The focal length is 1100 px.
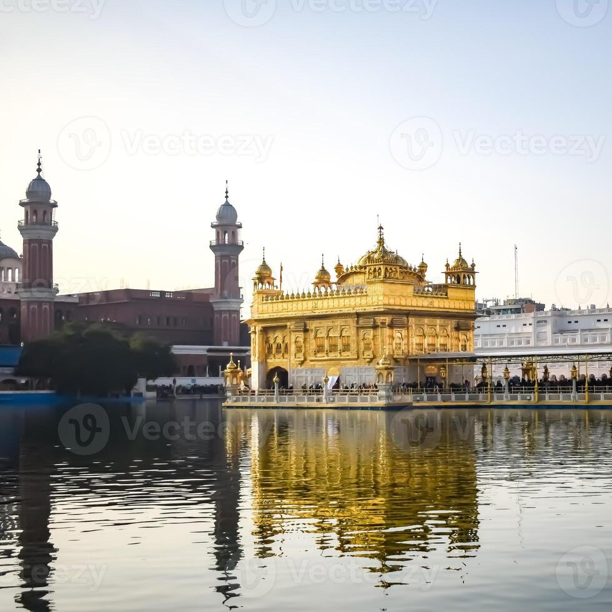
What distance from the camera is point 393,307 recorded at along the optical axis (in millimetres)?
65562

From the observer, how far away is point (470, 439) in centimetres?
3231

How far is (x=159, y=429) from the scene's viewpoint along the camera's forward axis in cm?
4238

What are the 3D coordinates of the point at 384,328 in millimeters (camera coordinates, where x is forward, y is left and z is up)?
(65438, -4681, -1362)

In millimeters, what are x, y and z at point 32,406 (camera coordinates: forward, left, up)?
(76625, 19153, -7054)

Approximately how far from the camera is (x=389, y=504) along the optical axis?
17.7 metres

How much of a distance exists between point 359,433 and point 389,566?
950 inches

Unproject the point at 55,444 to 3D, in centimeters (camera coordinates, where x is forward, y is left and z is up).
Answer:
(3312, 756, -420)

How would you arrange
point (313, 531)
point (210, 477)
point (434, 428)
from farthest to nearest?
point (434, 428)
point (210, 477)
point (313, 531)

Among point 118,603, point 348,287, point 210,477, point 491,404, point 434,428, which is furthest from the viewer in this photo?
point 348,287

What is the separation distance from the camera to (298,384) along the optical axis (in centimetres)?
7056

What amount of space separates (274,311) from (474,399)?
17.8 metres

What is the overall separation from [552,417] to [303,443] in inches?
649

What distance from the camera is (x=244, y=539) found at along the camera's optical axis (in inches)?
584

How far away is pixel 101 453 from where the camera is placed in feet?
97.8

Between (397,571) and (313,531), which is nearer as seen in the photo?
(397,571)

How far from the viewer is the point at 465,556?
13.4 m

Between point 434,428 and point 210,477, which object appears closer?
point 210,477

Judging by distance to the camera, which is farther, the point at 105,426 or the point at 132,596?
the point at 105,426

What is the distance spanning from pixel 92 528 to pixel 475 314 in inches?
2254

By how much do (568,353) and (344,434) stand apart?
2171 centimetres

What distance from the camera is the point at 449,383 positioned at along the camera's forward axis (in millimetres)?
66812

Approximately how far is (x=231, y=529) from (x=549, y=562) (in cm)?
470
